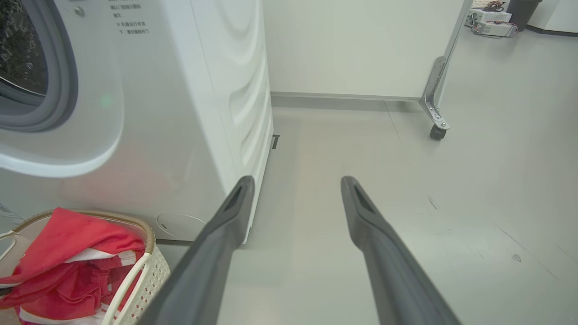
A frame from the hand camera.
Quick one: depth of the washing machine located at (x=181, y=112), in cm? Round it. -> about 25 cm
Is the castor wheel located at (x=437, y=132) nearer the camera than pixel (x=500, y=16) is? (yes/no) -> yes
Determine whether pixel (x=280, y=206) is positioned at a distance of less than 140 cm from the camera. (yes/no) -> yes
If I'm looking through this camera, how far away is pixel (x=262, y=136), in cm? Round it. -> about 60 cm
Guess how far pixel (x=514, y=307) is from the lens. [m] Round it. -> about 0.38 m
